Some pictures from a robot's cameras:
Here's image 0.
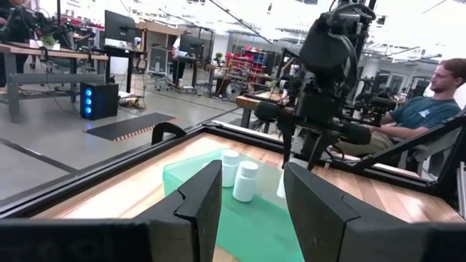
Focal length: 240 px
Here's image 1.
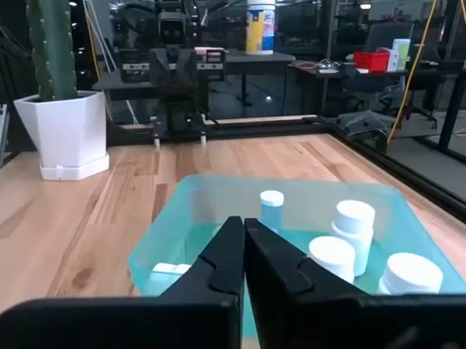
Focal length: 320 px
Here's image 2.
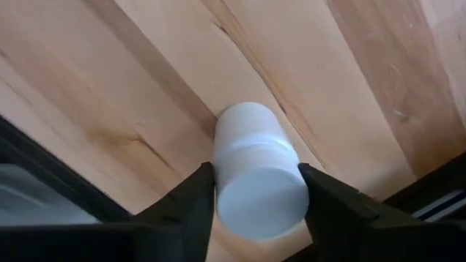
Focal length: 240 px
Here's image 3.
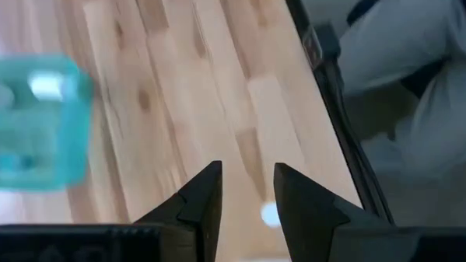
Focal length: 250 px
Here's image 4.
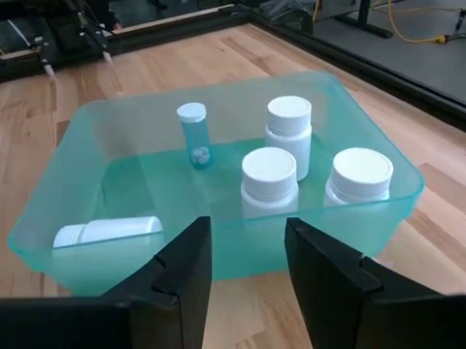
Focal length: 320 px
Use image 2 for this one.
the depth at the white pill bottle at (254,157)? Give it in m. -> 0.09
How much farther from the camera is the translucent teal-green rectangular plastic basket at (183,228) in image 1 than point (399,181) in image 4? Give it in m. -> 0.17
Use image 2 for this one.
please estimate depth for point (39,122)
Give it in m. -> 0.14
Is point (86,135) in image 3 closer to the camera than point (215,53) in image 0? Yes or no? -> Yes
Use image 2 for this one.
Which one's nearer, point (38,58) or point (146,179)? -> point (38,58)
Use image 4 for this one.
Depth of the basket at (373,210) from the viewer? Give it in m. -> 0.18
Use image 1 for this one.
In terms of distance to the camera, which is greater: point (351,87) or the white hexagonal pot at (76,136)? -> point (351,87)
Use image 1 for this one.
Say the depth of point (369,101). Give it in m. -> 3.45
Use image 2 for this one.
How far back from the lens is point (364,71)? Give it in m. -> 0.14
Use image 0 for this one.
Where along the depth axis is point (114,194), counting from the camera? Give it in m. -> 0.42
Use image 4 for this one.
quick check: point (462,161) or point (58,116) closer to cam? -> point (462,161)
